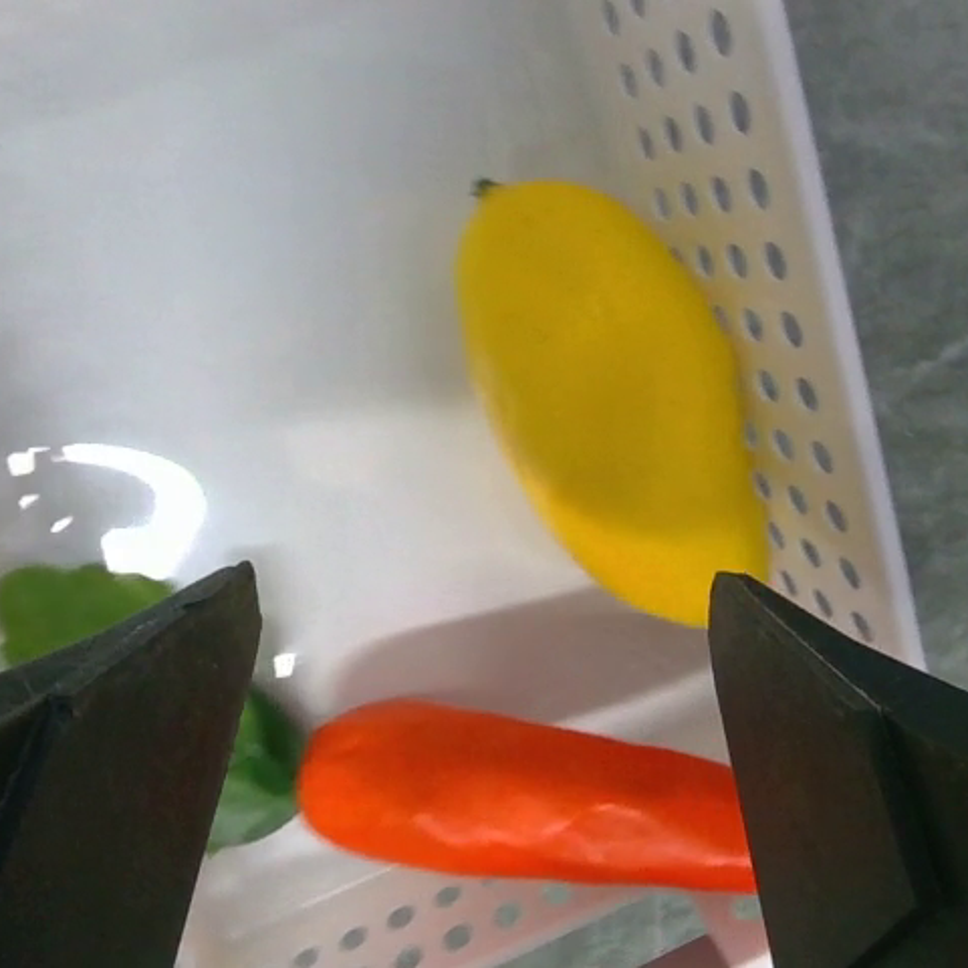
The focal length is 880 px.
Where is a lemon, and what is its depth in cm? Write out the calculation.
Location: (599, 353)
Endpoints: (505, 449), (723, 335)
Apparent size = sqrt((723 - 505)^2 + (449 - 335)^2) = 246 px
Actual size: about 5.7 cm
Distance = focal length * actual size / apparent size = 880 * 5.7 / 246 = 20.4 cm
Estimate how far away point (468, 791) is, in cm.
21.3
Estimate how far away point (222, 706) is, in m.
0.13
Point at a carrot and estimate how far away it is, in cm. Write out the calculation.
Location: (450, 791)
Endpoints: (519, 876), (546, 727)
Apparent size = sqrt((546 - 519)^2 + (876 - 727)^2) = 151 px
Actual size: about 3.6 cm
Distance = focal length * actual size / apparent size = 880 * 3.6 / 151 = 21.0 cm
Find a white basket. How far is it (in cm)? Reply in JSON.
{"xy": [53, 230], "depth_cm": 20.9}
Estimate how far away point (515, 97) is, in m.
0.22
